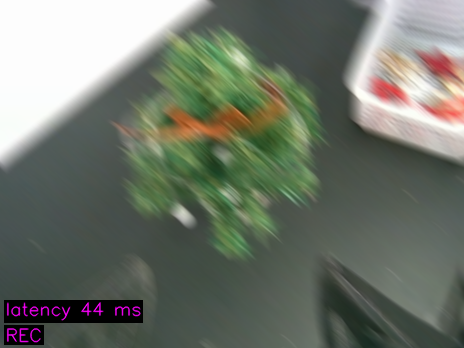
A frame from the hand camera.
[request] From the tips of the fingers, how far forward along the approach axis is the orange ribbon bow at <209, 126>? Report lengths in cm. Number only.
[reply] 15.8
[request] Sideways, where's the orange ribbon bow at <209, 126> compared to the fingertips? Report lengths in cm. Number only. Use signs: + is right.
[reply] -2.3
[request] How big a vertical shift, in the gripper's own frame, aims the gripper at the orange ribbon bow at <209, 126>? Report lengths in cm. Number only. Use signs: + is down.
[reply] -0.6
